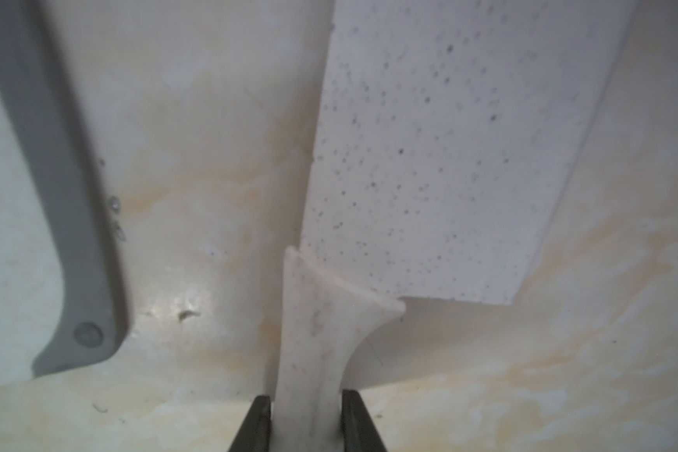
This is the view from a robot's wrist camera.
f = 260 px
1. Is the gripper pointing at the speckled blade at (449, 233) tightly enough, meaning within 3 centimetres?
no
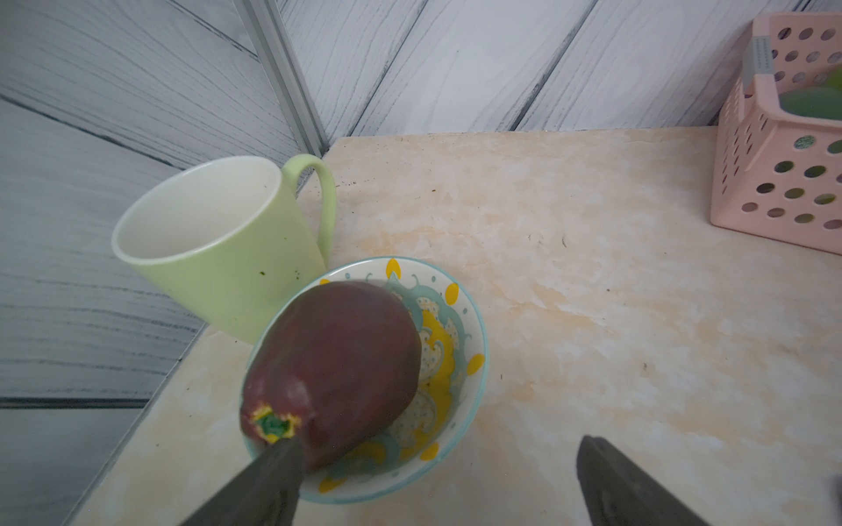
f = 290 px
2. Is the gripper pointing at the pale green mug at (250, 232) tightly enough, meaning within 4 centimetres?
no
